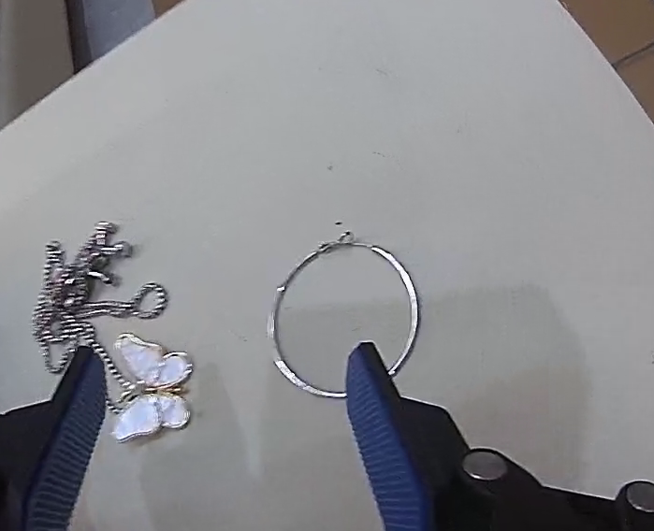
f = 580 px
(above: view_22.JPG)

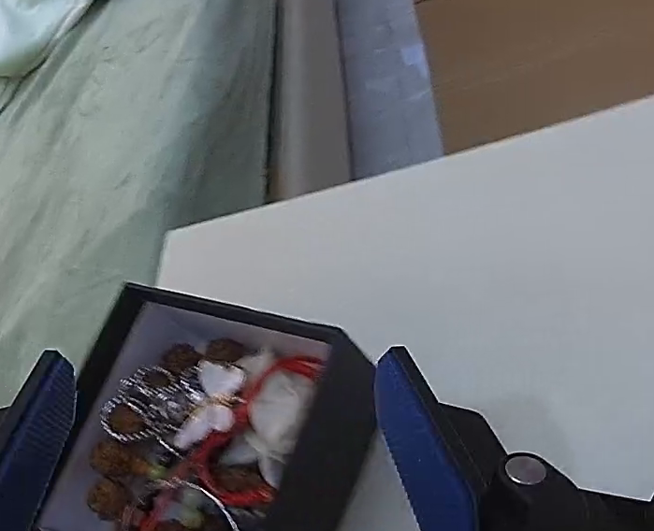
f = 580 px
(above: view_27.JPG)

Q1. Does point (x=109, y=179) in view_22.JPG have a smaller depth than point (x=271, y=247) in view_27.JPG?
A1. Yes

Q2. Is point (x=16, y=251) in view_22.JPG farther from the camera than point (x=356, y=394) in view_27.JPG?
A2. Yes

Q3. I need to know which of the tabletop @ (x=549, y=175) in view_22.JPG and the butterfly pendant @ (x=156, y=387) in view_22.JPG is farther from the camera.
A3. The butterfly pendant

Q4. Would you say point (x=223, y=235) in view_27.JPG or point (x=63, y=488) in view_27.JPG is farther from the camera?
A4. Point (x=223, y=235) in view_27.JPG

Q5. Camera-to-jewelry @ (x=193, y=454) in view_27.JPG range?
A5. 0.208 m

